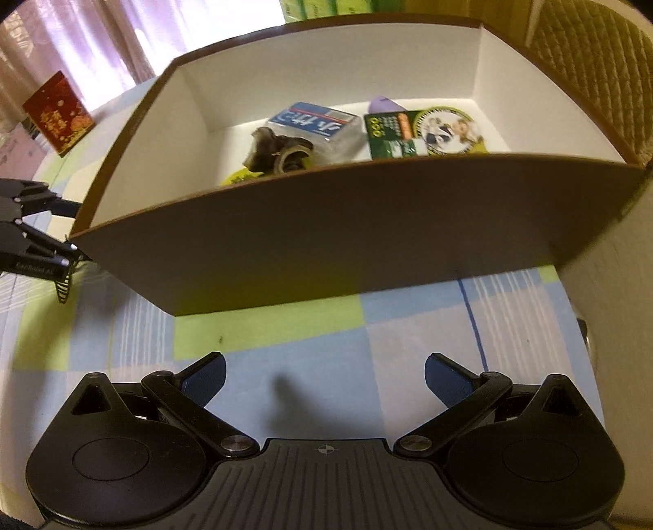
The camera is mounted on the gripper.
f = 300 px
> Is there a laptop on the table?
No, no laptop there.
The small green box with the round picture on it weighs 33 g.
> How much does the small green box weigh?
The small green box weighs 33 g.
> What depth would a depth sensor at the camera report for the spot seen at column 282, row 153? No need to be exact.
The camera is 0.23 metres from the spot seen at column 282, row 153.
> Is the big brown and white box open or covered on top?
Open on top.
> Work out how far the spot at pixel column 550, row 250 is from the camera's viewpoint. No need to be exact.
I'd estimate 0.18 metres.
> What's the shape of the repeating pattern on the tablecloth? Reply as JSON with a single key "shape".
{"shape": "checked squares"}
